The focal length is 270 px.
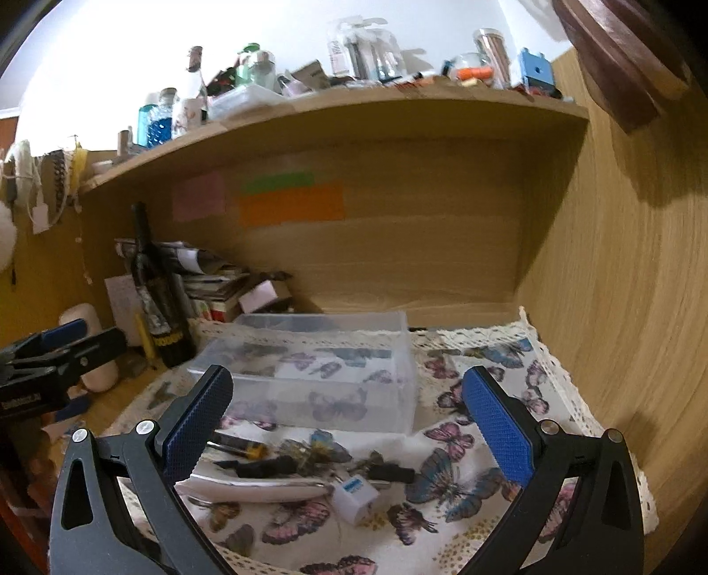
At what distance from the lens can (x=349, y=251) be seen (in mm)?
481

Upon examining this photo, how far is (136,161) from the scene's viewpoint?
0.253m

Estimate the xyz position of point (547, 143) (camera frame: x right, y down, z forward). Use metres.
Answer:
(0.277, -0.209, 0.259)

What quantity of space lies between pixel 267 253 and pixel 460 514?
1.648 feet

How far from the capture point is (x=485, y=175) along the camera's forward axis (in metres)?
0.388

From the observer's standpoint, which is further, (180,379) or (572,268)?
(180,379)

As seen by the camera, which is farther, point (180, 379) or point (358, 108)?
point (180, 379)

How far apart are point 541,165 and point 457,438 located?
15.13 inches

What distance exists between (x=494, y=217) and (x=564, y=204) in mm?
163

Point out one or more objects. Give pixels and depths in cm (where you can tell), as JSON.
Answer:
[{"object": "wooden wall", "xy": [628, 309]}, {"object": "clear plastic box", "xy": [309, 376]}, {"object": "white plug cube", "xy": [356, 492], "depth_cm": 17.0}, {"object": "black-and-gold tube", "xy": [236, 445], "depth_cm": 24.6}, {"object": "dark wine bottle", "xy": [155, 301], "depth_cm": 36.0}, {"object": "black clip", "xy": [265, 466], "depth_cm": 21.7}]

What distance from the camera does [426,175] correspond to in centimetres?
41.0

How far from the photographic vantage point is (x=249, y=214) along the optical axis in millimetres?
483

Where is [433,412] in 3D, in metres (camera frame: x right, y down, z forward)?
(0.102, 0.140, 0.291)

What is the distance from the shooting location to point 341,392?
0.826 ft

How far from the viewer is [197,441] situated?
71 mm

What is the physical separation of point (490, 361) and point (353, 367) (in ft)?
0.685

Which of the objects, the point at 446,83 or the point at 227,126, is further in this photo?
the point at 227,126

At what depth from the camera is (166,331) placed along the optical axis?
38.0cm
